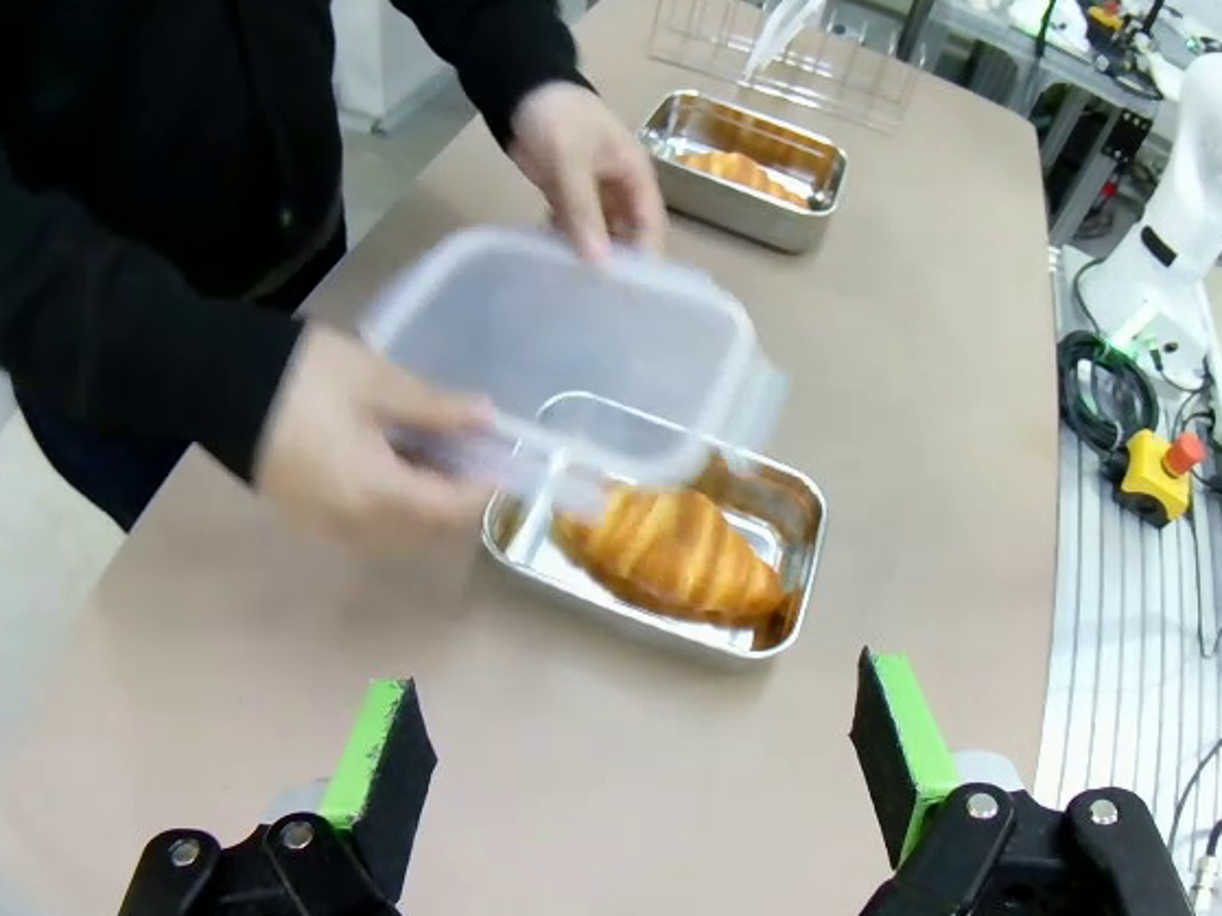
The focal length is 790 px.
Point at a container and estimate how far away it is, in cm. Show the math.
Location: (694, 123)
Edge pixels: (640, 133), (835, 205)
Size in pixels = √((835 - 640)² + (205 - 133)²) = 208 px
Real size ≈ 19.3 cm
Depth = focal length · real size / size in pixels = 790 · 19.3 / 208 = 73.3 cm
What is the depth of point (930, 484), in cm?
55.7
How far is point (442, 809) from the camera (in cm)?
38.7
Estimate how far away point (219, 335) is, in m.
0.310
